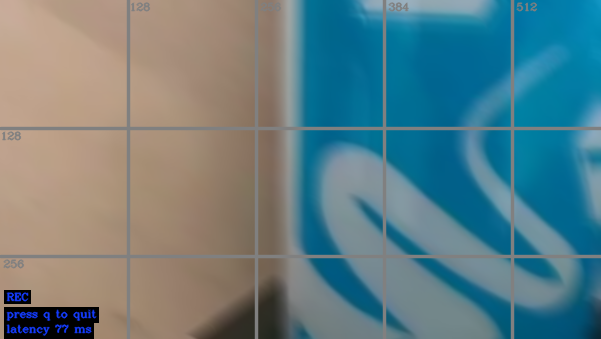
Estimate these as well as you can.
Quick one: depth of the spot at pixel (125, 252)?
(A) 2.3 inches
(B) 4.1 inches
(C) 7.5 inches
B
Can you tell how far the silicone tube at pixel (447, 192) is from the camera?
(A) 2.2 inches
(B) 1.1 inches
A
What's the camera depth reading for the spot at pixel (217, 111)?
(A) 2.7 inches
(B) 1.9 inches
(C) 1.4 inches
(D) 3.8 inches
D
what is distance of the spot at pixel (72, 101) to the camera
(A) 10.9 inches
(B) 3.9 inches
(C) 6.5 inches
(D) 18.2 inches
B
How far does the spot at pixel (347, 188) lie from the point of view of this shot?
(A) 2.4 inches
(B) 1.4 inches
A
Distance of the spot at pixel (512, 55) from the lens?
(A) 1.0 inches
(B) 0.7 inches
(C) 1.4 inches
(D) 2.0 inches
D
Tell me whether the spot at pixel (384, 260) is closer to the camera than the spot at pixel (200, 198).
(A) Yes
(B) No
A
